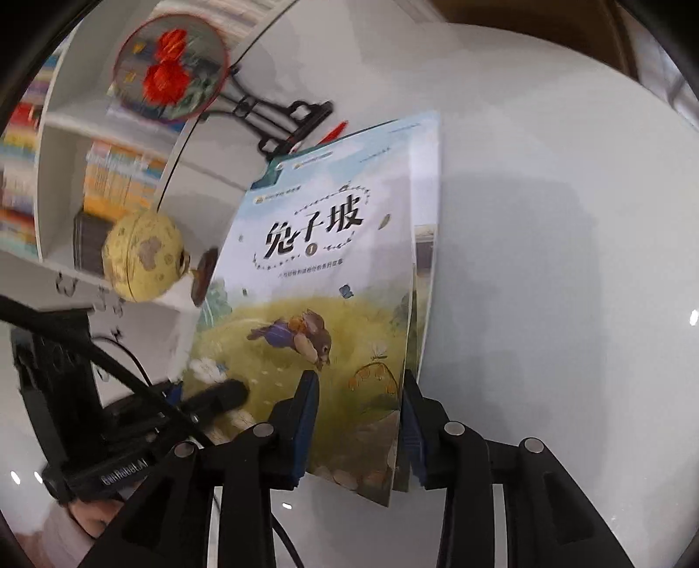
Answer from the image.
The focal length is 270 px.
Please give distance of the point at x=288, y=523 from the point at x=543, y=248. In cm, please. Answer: 25 cm
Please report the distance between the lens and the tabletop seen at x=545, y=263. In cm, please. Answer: 10 cm
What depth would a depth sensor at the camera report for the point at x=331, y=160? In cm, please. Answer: 20 cm
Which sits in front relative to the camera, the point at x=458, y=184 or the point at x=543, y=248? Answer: the point at x=543, y=248
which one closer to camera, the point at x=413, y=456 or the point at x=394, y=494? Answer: the point at x=413, y=456
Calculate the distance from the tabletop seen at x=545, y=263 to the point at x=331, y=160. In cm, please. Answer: 18 cm
